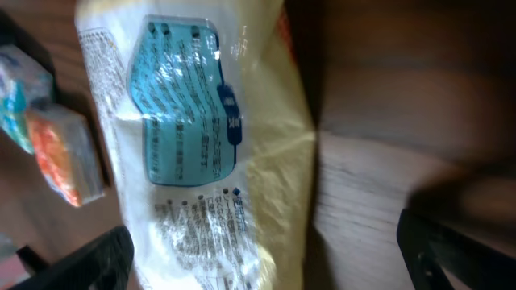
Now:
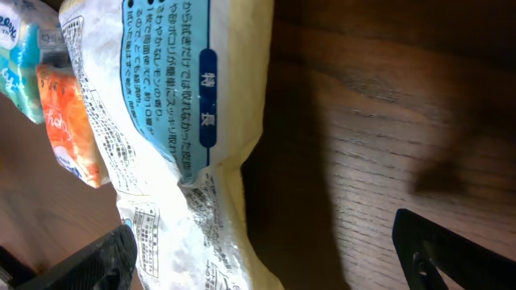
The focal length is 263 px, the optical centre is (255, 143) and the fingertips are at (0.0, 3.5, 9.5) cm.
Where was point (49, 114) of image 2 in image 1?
[37, 149]
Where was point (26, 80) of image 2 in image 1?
[17, 122]
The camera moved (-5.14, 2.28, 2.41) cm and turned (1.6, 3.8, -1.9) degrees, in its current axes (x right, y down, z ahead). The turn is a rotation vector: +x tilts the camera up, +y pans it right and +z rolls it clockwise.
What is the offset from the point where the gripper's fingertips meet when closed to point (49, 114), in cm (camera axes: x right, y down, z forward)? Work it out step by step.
Same point in image 1: (37, 149)
Lens distortion: small
With the camera's turn undone = (37, 149) rotated by (-1.6, -3.8, 1.9) degrees = (5, 149)
Shift in x = 5 − 49 = -44 px
Pixels from centre = 5 − 255 = -250 px
Depth = (focal length × move right − pixels from centre × move ahead) / shift = (263 × (-5.14) − (-250) × 2.41) / (-44) = (-1351.82 − (-602.5)) / (-44) = -749.32 / (-44) = 17.0 cm
Right of the camera ≈ -13.5 cm
Down from the camera ≈ -1.9 cm
From the fingertips = (right, down, depth) − fingertips = (-13.5, -1.9, 17.0) − (0.0, 3.5, 9.5) = (-13.5, -5.4, 7.5) cm
Between the fingers? no
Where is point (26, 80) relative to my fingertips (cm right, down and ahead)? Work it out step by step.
Same point in image 1: (17, 122)
Lens distortion: small
With the camera's turn undone = (17, 122) rotated by (-1.6, -3.8, 1.9) degrees = (-15, 120)
Shift in x = -15 − 26 = -41 px
Pixels from centre = -15 − 255 = -270 px
Depth = (focal length × move right − pixels from centre × move ahead) / shift = (263 × (-5.14) − (-270) × 2.41) / (-41) = (-1351.82 − (-650.7)) / (-41) = -701.12 / (-41) = 17.1 cm
Right of the camera ≈ -15.2 cm
Down from the camera ≈ -4.1 cm
From the fingertips = (right, down, depth) − fingertips = (-15.2, -4.1, 17.1) − (0.0, 3.5, 9.5) = (-15.2, -7.6, 7.6) cm
Between the fingers? no
